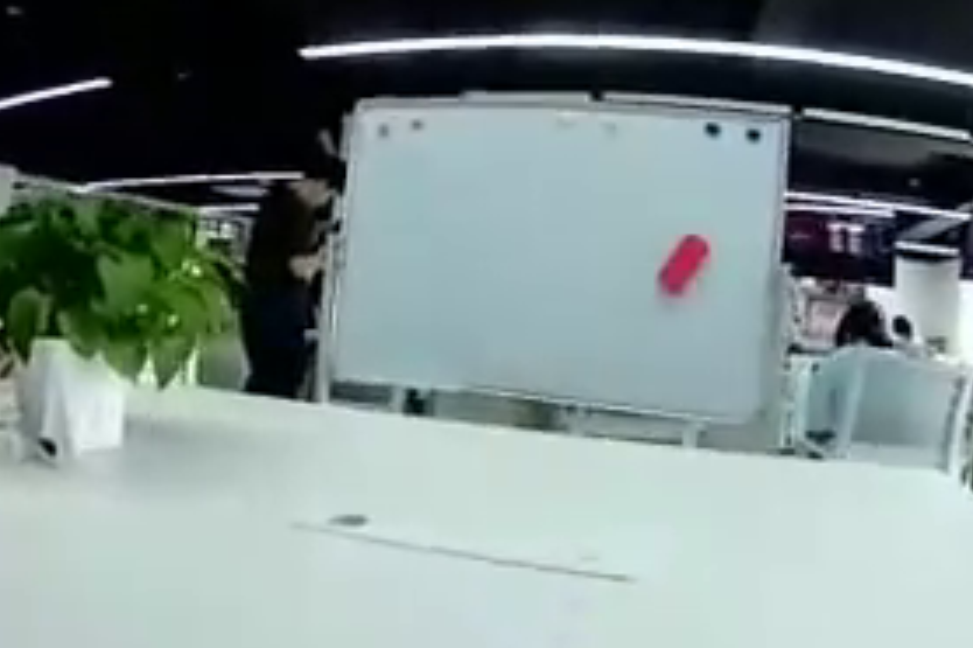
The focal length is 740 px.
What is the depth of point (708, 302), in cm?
137.4
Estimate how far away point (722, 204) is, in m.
1.357
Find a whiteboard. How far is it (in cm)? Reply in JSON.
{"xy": [512, 225], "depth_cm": 145.1}
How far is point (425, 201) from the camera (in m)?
1.489
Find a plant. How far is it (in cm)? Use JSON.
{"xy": [117, 278], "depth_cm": 67.9}
